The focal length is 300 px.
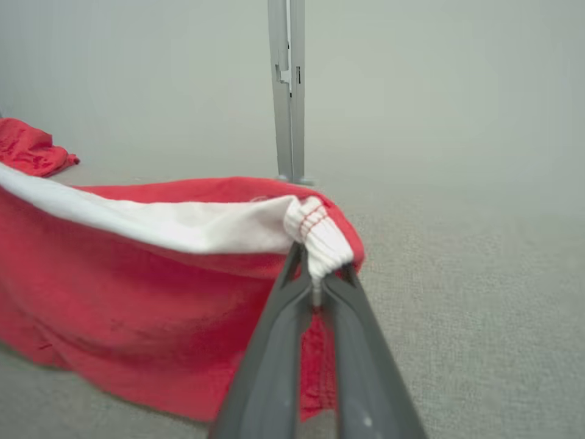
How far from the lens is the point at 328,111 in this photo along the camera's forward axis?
68.1 cm

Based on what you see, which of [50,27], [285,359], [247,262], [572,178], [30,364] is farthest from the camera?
[50,27]

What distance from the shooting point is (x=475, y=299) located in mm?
257

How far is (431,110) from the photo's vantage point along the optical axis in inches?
24.23

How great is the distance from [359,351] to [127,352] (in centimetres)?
15.5

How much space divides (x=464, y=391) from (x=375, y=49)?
0.60m

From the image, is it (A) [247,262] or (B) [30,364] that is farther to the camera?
(B) [30,364]

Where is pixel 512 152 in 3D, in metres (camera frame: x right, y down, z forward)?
(0.465, -0.141, 0.607)

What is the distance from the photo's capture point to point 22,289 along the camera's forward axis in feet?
0.55

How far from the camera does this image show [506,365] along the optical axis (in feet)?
0.68

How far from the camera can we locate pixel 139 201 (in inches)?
5.43

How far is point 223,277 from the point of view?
140 millimetres

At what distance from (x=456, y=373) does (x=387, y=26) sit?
603 mm

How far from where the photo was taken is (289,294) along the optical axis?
7.6cm

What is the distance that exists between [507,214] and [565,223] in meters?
0.07

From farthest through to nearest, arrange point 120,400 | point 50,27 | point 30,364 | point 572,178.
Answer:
point 50,27 > point 572,178 > point 30,364 > point 120,400

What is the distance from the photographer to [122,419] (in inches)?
7.54

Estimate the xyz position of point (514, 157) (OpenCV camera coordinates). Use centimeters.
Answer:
(47.1, -13.3, 61.1)

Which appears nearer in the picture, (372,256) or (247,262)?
(247,262)

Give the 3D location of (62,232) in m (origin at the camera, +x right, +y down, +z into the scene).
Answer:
(-0.117, 0.007, 0.155)

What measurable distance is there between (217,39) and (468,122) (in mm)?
576

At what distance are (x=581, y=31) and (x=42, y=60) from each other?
1.26m

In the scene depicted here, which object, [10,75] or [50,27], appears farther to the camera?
[10,75]
